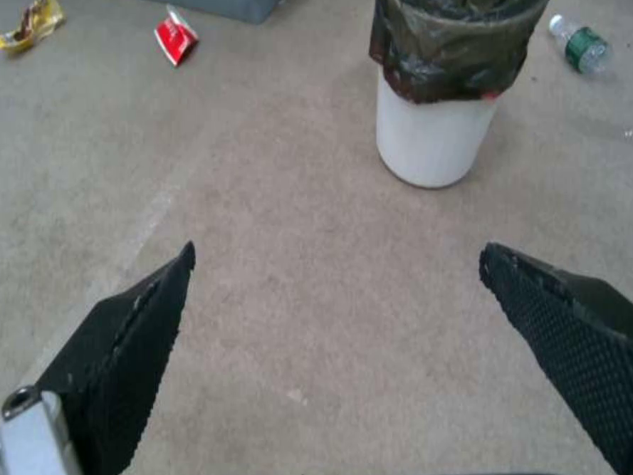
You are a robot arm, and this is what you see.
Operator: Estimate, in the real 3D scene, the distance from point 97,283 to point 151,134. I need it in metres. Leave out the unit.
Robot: 0.306
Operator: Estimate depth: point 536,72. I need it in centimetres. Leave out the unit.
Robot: 87.3
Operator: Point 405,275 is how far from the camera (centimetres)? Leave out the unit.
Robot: 58.8
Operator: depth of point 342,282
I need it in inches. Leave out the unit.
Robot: 22.9
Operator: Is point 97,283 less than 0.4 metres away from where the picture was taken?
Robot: No.
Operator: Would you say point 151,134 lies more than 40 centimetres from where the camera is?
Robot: Yes.
